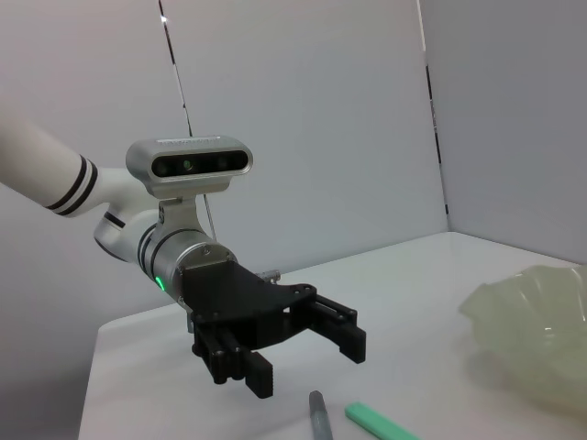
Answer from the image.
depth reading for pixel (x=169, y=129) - 83.6 cm
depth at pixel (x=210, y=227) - 87.7 cm
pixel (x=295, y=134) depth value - 88.8 cm
